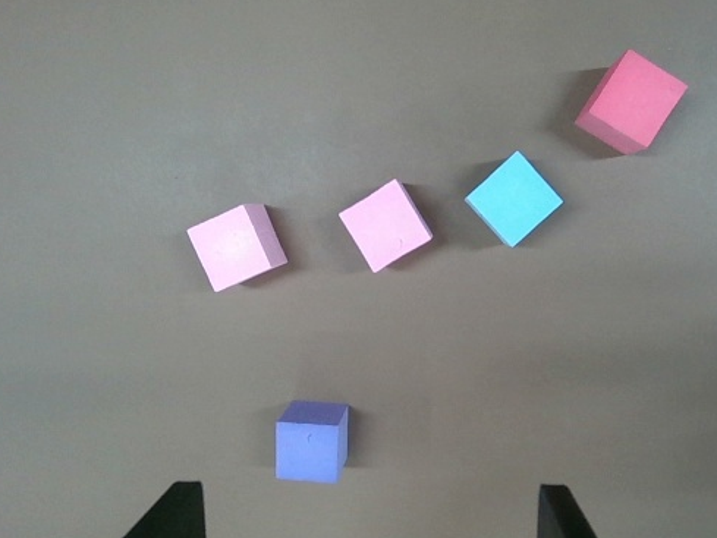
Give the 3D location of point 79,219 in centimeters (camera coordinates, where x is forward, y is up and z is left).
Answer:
(61.6, 5.1, 28.7)

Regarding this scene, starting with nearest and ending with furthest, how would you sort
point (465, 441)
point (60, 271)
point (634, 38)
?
point (634, 38), point (465, 441), point (60, 271)

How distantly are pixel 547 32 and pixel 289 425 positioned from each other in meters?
0.443

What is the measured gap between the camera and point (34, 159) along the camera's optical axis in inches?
24.25

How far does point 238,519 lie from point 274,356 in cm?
19.3

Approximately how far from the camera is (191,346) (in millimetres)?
612

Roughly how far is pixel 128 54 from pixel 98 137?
0.283ft

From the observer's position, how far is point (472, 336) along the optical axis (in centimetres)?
56.5

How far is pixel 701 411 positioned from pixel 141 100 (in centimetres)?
64.3

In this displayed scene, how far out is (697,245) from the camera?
523 mm

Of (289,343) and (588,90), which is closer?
(588,90)

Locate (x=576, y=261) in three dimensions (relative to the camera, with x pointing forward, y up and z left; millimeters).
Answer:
(543, 7, -214)

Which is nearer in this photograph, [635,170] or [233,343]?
[635,170]

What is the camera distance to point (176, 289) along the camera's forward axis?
0.608 meters

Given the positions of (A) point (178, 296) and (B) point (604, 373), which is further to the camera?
(A) point (178, 296)

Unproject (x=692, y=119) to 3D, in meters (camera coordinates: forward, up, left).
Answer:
(0.514, 0.141, -0.313)

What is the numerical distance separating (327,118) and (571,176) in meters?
0.242

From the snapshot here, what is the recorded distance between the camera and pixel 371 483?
59.7 cm

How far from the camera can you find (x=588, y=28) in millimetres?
522

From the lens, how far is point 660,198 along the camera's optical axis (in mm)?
525

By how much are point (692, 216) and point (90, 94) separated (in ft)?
1.986

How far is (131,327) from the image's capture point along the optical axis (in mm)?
620

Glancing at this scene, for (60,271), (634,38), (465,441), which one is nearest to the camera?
(634,38)
